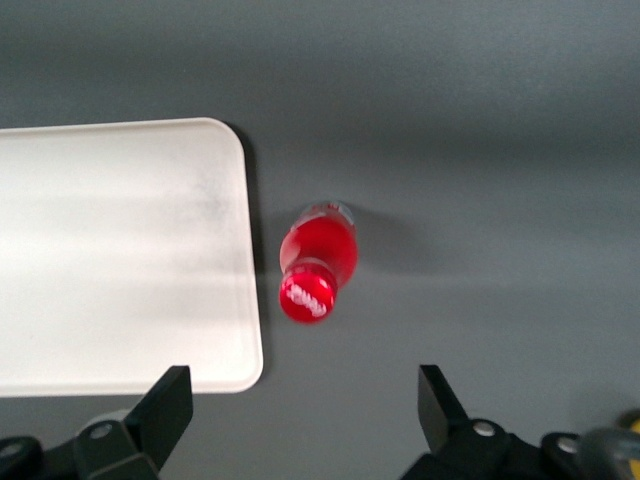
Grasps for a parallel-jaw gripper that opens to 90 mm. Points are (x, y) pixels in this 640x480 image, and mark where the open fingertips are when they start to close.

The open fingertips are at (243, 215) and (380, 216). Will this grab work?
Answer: No

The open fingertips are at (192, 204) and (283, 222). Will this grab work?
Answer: No

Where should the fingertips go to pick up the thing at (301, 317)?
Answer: [[267, 269], [354, 287]]

